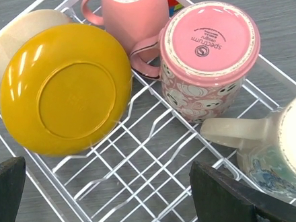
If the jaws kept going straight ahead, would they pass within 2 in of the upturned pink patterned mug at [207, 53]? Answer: no
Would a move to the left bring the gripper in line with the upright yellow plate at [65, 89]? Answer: yes
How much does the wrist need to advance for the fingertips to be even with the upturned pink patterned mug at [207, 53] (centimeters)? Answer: roughly 13 cm
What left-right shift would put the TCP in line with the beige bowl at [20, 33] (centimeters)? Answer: left 8 cm
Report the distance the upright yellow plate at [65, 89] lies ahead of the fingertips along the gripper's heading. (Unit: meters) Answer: roughly 0.13 m
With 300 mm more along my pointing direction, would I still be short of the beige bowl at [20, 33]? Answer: no
